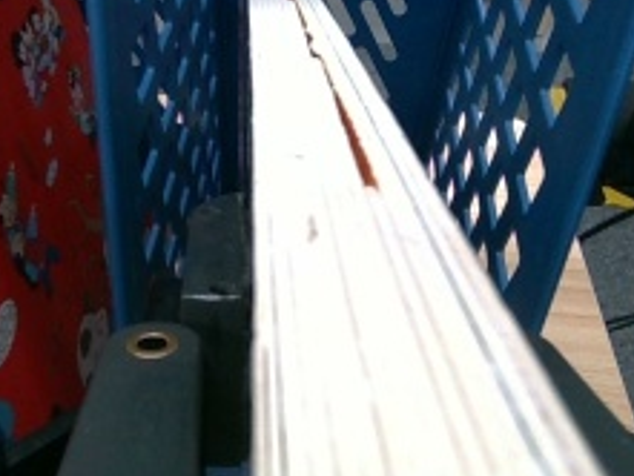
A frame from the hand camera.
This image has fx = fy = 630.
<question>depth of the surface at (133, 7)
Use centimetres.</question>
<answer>10.9</answer>
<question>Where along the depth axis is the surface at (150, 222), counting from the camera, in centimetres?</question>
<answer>13.3</answer>
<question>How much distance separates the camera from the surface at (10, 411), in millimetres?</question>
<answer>138</answer>
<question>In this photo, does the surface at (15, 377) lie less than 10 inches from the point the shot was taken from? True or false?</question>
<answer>True.</answer>
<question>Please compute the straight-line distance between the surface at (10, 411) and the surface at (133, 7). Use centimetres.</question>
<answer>9.5</answer>
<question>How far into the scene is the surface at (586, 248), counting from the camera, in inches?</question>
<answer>43.2</answer>
